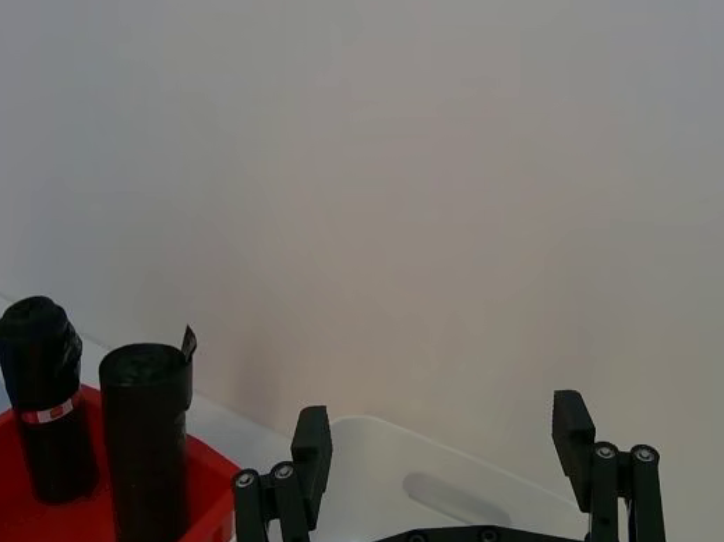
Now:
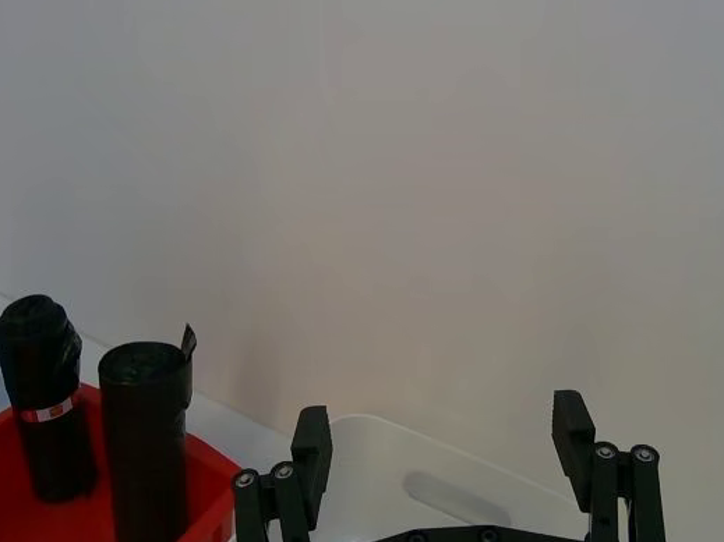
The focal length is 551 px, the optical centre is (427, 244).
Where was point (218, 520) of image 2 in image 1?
[218, 521]
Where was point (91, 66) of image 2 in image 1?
[91, 68]
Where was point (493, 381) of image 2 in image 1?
[492, 381]
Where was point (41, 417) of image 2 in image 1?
[41, 418]
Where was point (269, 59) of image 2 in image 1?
[269, 61]
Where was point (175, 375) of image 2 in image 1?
[175, 376]
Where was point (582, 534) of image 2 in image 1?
[582, 534]
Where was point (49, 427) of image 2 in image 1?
[50, 428]
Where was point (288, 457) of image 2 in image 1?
[288, 457]
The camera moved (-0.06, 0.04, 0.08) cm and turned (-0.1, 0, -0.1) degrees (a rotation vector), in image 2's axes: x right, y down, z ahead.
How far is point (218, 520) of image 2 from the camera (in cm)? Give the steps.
In image 1: (218, 521)
Lens distortion: small
With the camera's turn undone = (218, 521) rotated by (0.1, 0, 0.1) degrees = (218, 519)
Parallax in y = 519 - 520 = -1 px, too small to triangulate
Depth by eye ~ 34.3 cm
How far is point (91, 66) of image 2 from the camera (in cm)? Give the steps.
In image 1: (91, 68)
Lens distortion: small
With the camera's turn undone = (91, 68) rotated by (0.1, 0, 0.1) degrees = (91, 66)
Parallax in x = 91 - 91 = 0 px, too small to triangulate
Depth by eye ~ 41.6 cm
